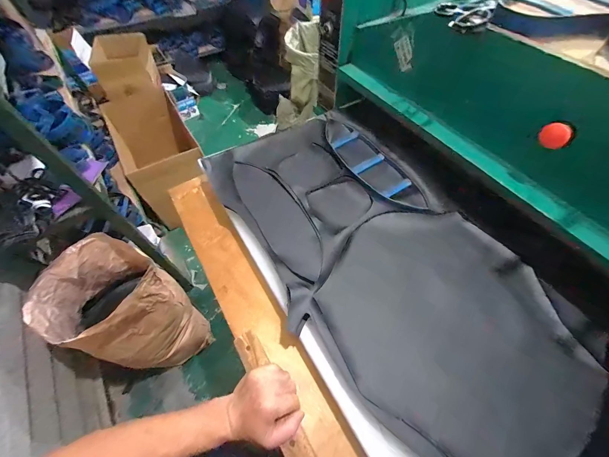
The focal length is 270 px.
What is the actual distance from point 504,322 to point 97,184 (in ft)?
4.012

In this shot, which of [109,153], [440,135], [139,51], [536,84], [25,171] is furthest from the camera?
[139,51]

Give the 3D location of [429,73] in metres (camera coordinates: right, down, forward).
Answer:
(0.256, -0.317, 0.546)

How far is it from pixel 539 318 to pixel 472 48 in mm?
487

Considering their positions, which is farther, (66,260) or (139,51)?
(139,51)

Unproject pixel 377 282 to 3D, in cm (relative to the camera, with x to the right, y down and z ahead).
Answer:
(16.0, 12.0, 58.6)

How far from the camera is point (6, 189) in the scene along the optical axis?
2.857 feet

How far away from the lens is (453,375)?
0.457m

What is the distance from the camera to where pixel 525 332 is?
1.479ft

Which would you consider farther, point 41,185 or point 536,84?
point 41,185

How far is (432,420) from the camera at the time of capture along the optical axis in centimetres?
44.5

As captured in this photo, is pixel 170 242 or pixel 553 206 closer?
pixel 553 206

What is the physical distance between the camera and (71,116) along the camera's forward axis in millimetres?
966

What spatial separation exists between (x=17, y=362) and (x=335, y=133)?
116.7 cm

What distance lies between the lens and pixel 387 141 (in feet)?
2.223

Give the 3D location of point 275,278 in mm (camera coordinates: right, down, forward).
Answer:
(-55, 96, 511)

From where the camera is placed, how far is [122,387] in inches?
48.44

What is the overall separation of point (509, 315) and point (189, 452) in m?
0.544

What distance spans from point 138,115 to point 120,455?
2.070 meters

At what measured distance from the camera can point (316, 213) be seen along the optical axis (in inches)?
22.43

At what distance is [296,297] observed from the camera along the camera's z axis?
18.02 inches

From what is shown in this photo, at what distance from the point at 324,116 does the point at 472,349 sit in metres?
0.640

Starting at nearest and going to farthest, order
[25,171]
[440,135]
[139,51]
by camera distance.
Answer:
[440,135]
[25,171]
[139,51]
